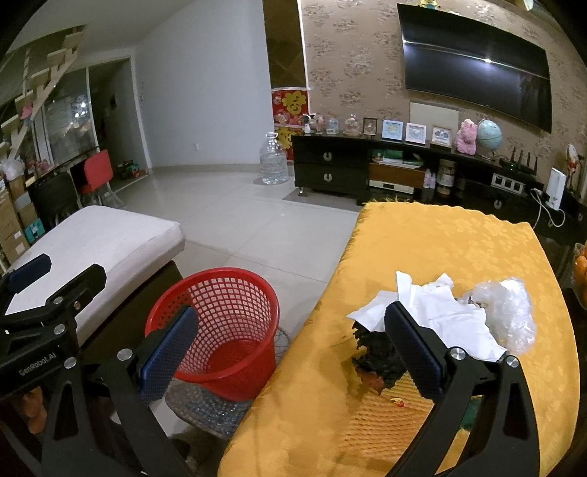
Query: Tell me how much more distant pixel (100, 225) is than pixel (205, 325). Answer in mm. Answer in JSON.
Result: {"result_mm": 133}
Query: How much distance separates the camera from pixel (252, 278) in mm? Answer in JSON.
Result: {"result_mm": 357}
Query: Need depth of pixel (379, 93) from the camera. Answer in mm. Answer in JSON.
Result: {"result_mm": 1355}
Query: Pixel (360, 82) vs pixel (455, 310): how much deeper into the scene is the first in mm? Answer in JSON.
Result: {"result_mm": 1195}
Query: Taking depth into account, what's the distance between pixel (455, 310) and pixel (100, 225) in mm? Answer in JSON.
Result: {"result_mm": 854}
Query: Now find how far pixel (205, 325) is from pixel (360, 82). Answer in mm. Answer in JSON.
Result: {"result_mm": 1770}
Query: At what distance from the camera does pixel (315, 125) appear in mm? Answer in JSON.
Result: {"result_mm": 1399}
